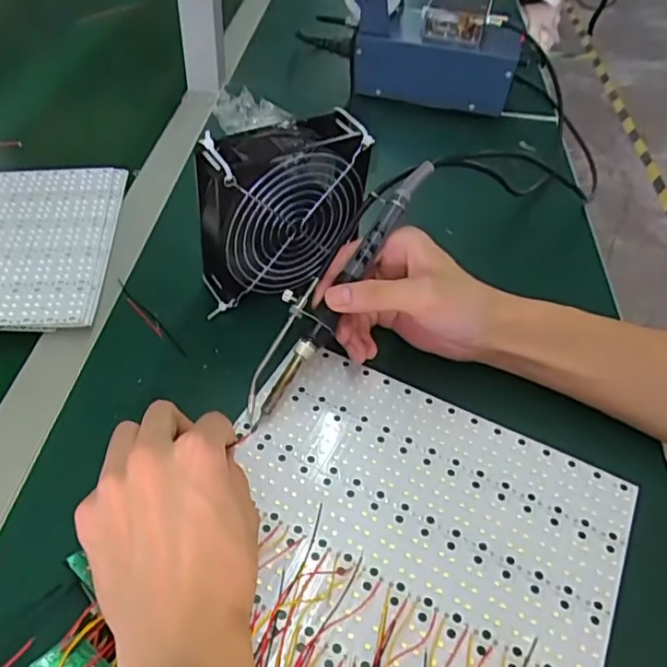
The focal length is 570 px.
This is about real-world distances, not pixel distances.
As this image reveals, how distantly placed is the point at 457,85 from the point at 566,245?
0.712ft

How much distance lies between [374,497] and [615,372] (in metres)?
0.180

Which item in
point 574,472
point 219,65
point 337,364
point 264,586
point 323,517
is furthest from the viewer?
point 219,65

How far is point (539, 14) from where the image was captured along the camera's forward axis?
2251 mm

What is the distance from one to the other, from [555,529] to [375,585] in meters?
0.116

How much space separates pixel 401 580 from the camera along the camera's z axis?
1.016ft

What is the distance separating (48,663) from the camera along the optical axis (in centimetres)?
23.5

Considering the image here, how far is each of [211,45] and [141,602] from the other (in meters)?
0.631

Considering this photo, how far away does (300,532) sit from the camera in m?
0.322

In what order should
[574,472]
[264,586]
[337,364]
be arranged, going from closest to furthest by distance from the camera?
[264,586] → [574,472] → [337,364]

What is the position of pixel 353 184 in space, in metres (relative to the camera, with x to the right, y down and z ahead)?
(0.013, -0.105, 0.421)

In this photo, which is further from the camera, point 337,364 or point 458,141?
point 458,141

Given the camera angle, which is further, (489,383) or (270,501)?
(489,383)

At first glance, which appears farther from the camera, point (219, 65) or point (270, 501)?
point (219, 65)

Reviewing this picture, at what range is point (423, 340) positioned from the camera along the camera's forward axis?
0.415 m

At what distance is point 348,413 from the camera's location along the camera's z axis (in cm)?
38.5

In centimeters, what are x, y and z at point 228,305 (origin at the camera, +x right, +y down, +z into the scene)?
(-8.1, -2.1, 43.8)

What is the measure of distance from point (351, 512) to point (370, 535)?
0.017 meters

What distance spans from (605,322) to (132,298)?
1.112 feet

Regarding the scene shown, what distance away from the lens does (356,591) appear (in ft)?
0.991

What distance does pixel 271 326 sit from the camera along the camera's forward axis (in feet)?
1.454

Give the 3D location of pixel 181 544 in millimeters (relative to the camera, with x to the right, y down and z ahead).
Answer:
(-67, 93, 241)

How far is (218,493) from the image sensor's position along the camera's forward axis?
0.255 meters
